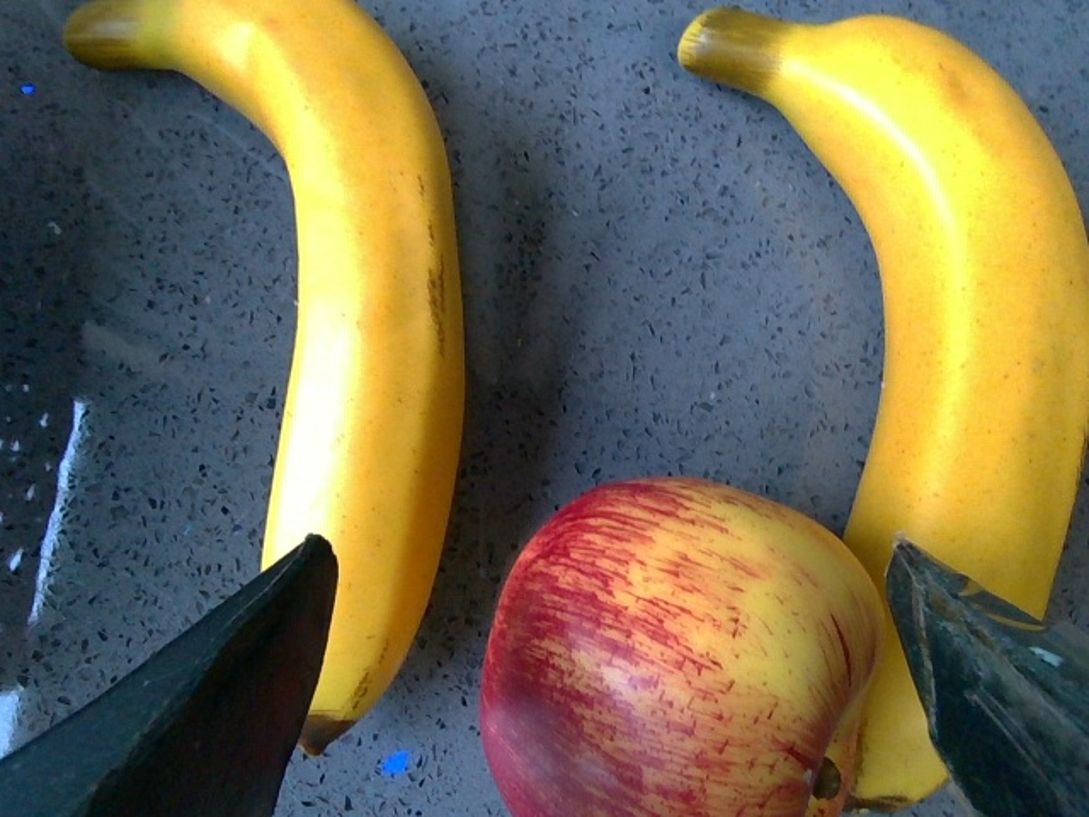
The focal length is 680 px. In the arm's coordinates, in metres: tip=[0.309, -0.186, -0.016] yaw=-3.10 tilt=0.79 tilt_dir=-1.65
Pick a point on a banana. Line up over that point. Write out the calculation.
Banana: at (368, 451)
Going straight down, the gripper lands at: (600, 561)
Offset right in the image ≈ -0.039 m
Offset up in the image ≈ 0.021 m
Image right, in the arm's axes = (cos(yaw), sin(yaw)) = (cos(-3.10), sin(-3.10)) = (-0.999, -0.042)
Image up, in the arm's axes = (-sin(yaw), cos(yaw)) = (0.042, -0.999)
Move = offset right × image right + offset up × image up = -0.039 × (-0.999, -0.042) + 0.021 × (0.042, -0.999) = (0.040, -0.019) m
New position = tip + move = (0.309, -0.186) + (0.040, -0.019) = (0.349, -0.205) m
Distance to move = √(0.040² + (-0.019)²) = 0.044 m
Already lined up (within 0.02 m)? 0.044 ≥ 0.02, so no
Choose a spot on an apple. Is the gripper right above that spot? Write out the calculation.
Apple: at (686, 634)
Going straight down, the gripper lands at: (600, 561)
Offset right in the image ≈ 0.011 m
Offset up in the image ≈ -0.010 m
Image right, in the arm's axes = (cos(yaw), sin(yaw)) = (cos(-3.10), sin(-3.10)) = (-0.999, -0.042)
Image up, in the arm's axes = (-sin(yaw), cos(yaw)) = (0.042, -0.999)
Move = offset right × image right + offset up × image up = 0.011 × (-0.999, -0.042) + (-0.010) × (0.042, -0.999) = (-0.011, 0.010) m
New position = tip + move = (0.309, -0.186) + (-0.011, 0.010) = (0.298, -0.176) m
Distance to move = √((-0.011)² + 0.010²) = 0.015 m
Lined up (within 0.02 m)? 0.015 < 0.02, so yes
